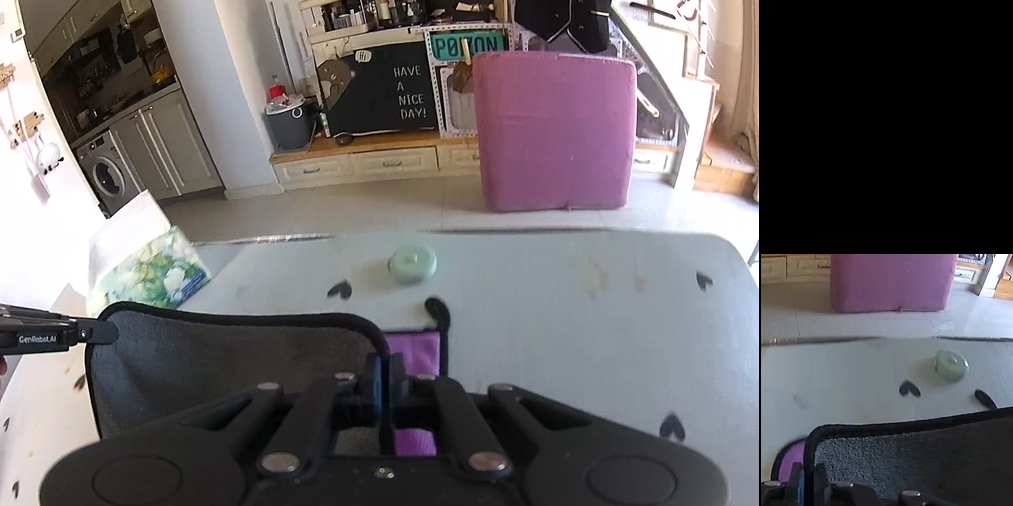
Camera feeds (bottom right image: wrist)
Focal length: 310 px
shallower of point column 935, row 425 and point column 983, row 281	point column 935, row 425
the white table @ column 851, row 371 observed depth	37.8 centimeters
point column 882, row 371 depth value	39.1 centimeters
